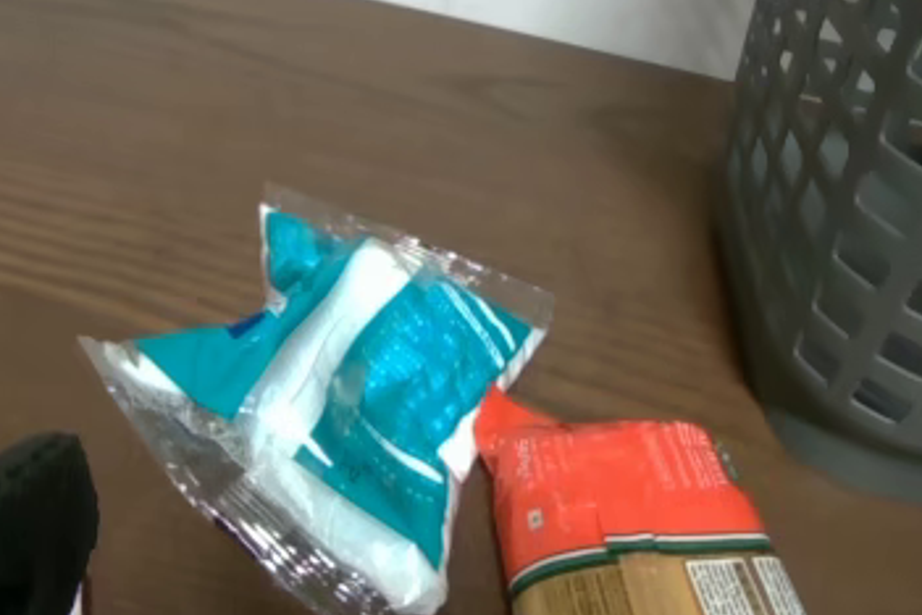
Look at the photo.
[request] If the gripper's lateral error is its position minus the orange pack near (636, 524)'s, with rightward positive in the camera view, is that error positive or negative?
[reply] negative
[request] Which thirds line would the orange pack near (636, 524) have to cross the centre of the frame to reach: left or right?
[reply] left
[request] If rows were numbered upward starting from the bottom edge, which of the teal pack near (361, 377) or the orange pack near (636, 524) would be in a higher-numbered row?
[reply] the teal pack
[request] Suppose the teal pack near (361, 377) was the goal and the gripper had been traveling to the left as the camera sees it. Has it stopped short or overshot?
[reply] stopped short
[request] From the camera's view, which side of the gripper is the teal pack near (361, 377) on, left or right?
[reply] left
